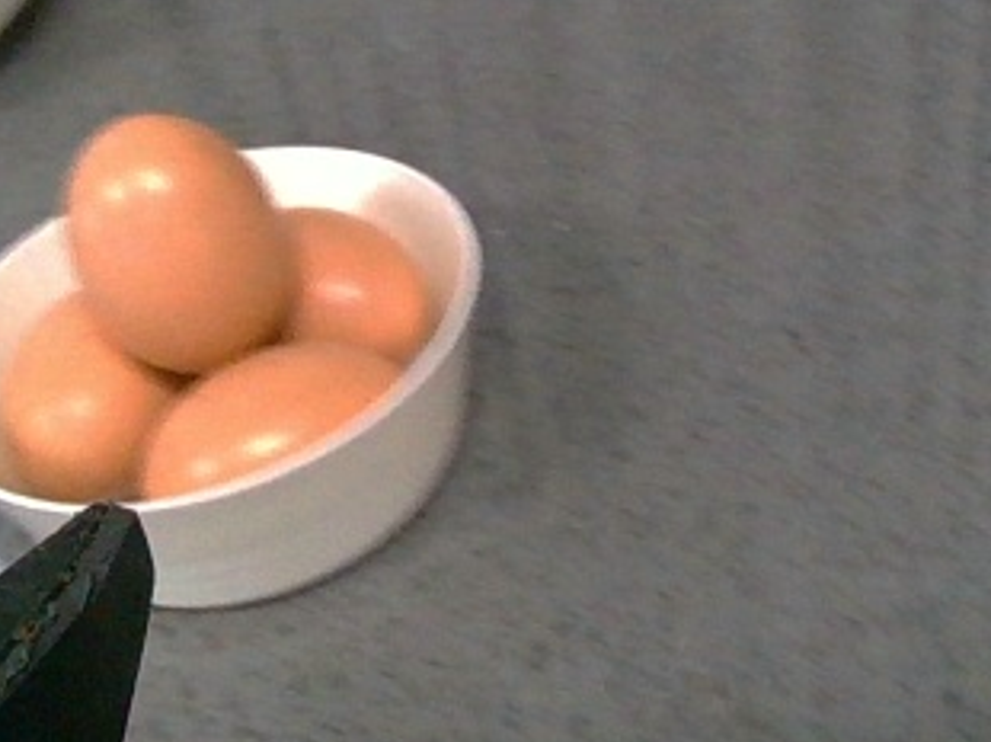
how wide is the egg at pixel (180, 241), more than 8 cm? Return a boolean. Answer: false
